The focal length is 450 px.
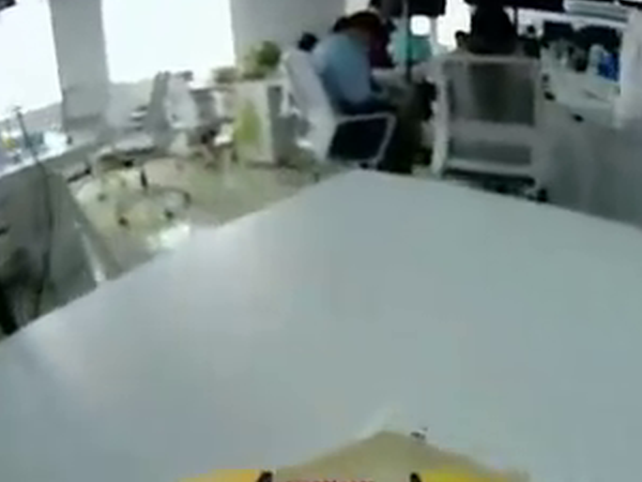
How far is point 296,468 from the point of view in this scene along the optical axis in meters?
0.285

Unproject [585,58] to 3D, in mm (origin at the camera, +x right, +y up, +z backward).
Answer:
(3548, 2538, -5071)

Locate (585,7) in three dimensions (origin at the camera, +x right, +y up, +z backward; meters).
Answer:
(3.516, 3.235, -4.805)

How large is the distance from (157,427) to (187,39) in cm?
531.0

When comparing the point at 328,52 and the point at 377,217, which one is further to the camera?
the point at 328,52

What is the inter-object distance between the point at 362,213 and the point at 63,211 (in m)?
1.820

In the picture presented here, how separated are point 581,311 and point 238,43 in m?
5.649

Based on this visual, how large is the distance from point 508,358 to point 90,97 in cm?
453.7

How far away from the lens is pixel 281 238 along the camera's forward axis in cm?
70.9

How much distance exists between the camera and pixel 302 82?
221.3cm

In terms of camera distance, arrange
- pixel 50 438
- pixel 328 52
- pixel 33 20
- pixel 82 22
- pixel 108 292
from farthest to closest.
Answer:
pixel 82 22, pixel 33 20, pixel 328 52, pixel 108 292, pixel 50 438

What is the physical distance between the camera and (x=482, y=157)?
71.80 inches

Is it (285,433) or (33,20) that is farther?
(33,20)

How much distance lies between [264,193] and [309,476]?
3.080 meters

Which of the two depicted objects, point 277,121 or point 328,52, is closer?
point 328,52

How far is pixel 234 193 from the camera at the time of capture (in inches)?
131.15

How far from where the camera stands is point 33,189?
1.757 m

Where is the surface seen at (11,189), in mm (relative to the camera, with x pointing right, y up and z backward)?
(-1351, 239, -1642)

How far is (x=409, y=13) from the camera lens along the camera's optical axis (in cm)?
337.0

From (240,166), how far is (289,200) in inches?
129.01

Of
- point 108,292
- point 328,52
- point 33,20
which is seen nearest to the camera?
point 108,292

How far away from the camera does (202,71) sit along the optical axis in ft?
16.526

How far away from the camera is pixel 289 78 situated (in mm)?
2307
